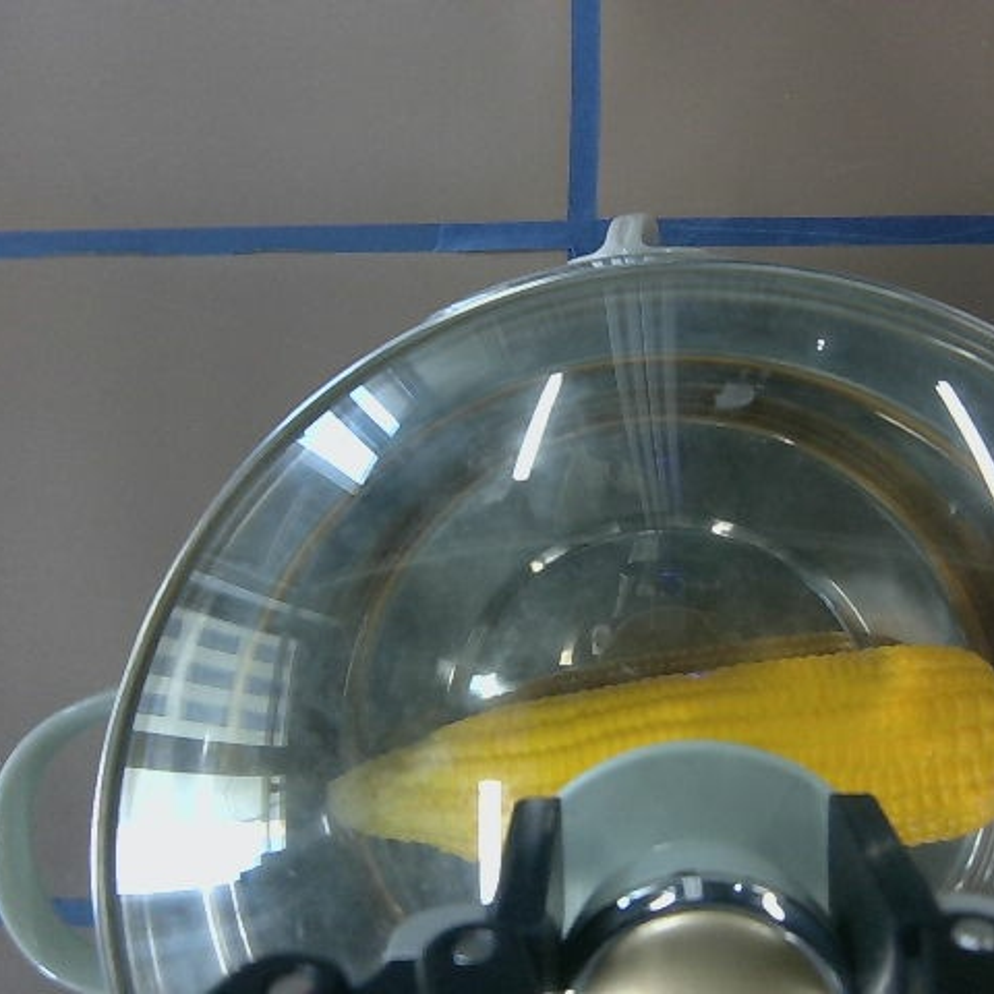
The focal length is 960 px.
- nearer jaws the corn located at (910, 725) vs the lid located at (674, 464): The corn
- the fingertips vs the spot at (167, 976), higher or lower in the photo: Higher
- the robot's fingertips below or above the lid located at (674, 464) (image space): Below
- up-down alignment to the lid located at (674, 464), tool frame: Up 2.3 inches
